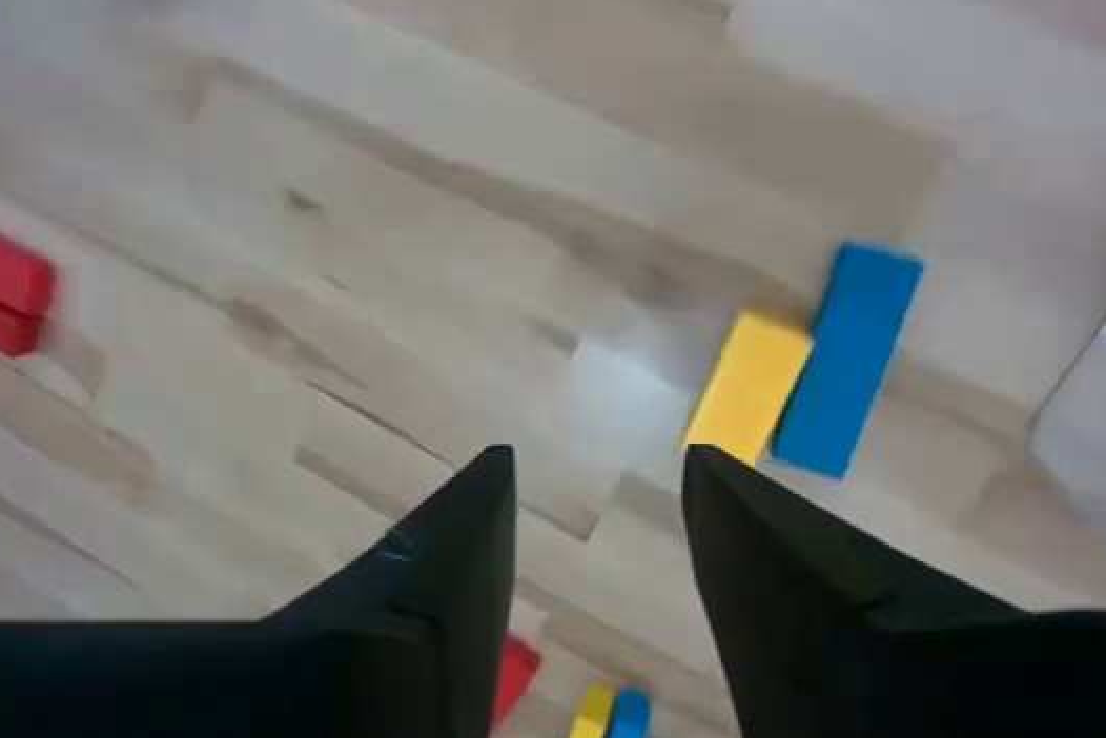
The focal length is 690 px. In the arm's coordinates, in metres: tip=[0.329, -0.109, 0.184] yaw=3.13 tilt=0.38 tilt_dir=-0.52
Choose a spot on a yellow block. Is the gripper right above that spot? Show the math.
Yellow block: pixel (766, 350)
Going straight down, the gripper lands at: (720, 339)
Error right in the image ≈ 0.017 m
Error up in the image ≈ -0.003 m
Image right, in the arm's axes = (cos(yaw), sin(yaw)) = (cos(3.13), sin(3.13)) = (-1.000, 0.012)
Image up, in the arm's axes = (-sin(yaw), cos(yaw)) = (-0.012, -1.000)
Move = error right × image right + error up × image up = 0.017 × (-1.000, 0.012) + (-0.003) × (-0.012, -1.000) = (-0.017, 0.003) m
New position = tip + move = (0.329, -0.109) + (-0.017, 0.003) = (0.312, -0.106) m
Distance to move = √((-0.017)² + 0.003²) = 0.017 m
Lined up (within 0.02 m)? 0.017 < 0.02, so yes
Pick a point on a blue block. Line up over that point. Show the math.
Blue block: pixel (873, 282)
Going straight down, the gripper lands at: (720, 339)
Error right in the image ≈ 0.054 m
Error up in the image ≈ 0.023 m
Image right, in the arm's axes = (cos(yaw), sin(yaw)) = (cos(3.13), sin(3.13)) = (-1.000, 0.012)
Image up, in the arm's axes = (-sin(yaw), cos(yaw)) = (-0.012, -1.000)
Move = error right × image right + error up × image up = 0.054 × (-1.000, 0.012) + 0.023 × (-0.012, -1.000) = (-0.054, -0.022) m
New position = tip + move = (0.329, -0.109) + (-0.054, -0.022) = (0.275, -0.131) m
Distance to move = √((-0.054)² + (-0.022)²) = 0.058 m
Lined up before the move (within 0.02 m)? 0.058 ≥ 0.02, so no
